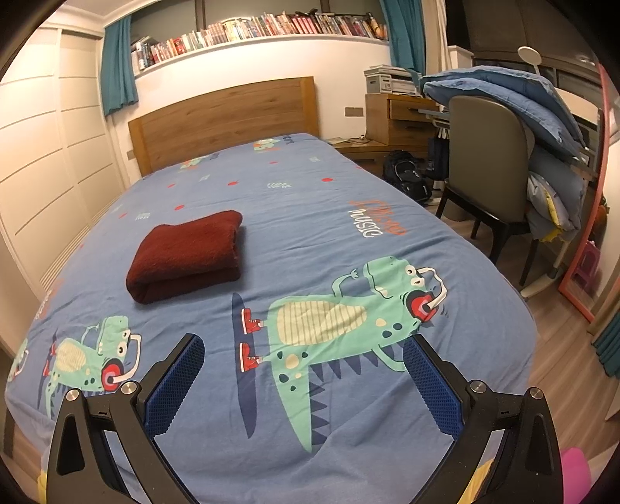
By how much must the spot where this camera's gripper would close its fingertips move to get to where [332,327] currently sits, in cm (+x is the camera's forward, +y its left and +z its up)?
(20.9, -3.7, -5.5)

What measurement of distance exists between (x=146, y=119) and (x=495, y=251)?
2438 mm

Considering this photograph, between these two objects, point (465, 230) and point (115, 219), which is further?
point (465, 230)

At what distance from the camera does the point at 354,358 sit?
301 millimetres

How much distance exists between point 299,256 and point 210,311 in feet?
0.671

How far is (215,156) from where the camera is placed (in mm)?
1529

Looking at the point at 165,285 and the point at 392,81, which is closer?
the point at 165,285

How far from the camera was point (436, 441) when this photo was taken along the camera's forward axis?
193 mm

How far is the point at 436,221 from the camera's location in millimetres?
560

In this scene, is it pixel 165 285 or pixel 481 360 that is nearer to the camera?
pixel 481 360

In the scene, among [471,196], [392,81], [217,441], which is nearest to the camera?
[217,441]

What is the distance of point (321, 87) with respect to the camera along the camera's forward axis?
1.587m

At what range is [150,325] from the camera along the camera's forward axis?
35.8 cm

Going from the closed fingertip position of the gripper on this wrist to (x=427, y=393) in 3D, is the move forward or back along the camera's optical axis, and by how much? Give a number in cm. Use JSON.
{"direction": "back", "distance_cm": 4.9}

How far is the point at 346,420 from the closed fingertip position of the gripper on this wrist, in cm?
19.0

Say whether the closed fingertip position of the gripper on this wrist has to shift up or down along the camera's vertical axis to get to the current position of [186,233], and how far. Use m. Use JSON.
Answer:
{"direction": "up", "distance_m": 0.102}

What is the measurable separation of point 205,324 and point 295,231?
11.83 inches

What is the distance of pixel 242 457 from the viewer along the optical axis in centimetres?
21.1

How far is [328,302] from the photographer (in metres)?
0.373

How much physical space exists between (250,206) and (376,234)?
1.297 ft

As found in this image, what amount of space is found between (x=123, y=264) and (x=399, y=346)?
27.09 inches

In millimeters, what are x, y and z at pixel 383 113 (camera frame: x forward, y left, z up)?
(1521, -600, 1172)

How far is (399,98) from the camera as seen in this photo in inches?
53.64

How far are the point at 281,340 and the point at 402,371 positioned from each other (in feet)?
0.573

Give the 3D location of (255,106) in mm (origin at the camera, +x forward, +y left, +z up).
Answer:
(1555, 397, 1241)

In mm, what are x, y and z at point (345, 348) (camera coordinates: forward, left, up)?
(315, -55, -116)

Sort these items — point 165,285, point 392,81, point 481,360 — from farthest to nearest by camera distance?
point 392,81, point 165,285, point 481,360
